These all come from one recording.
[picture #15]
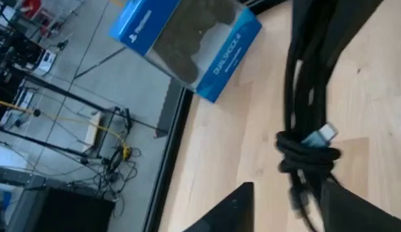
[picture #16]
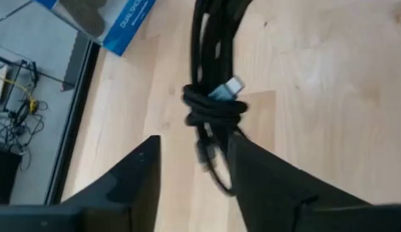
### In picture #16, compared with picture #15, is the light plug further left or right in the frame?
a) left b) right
a) left

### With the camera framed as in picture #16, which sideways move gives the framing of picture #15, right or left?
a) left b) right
a) left

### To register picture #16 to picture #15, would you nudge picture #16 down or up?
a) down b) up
a) down

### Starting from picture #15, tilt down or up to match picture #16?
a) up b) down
b) down

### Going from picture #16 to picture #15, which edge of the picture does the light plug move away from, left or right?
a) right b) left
b) left

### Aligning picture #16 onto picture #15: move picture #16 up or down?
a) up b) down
b) down

